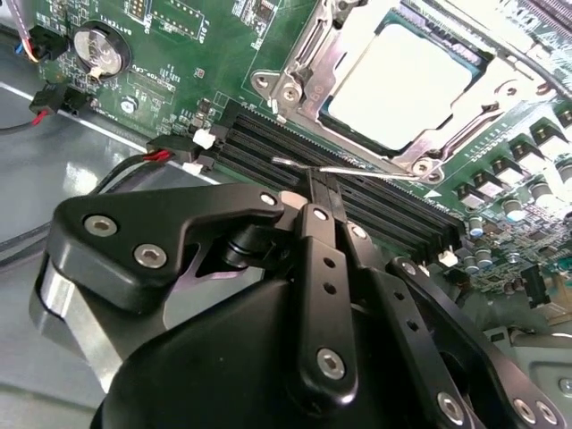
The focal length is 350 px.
From where the picture was taken, the coin battery at [96, 48] is about 5.7 in away.
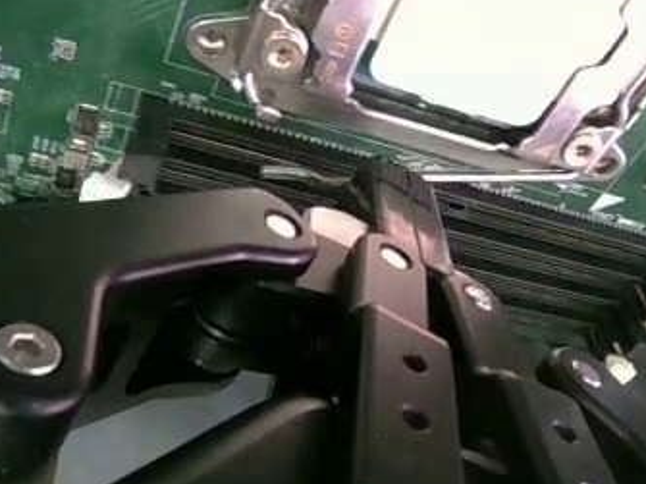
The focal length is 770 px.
From where the picture was taken, the thin bright lever at [500, 178] is about 6.9 in away.
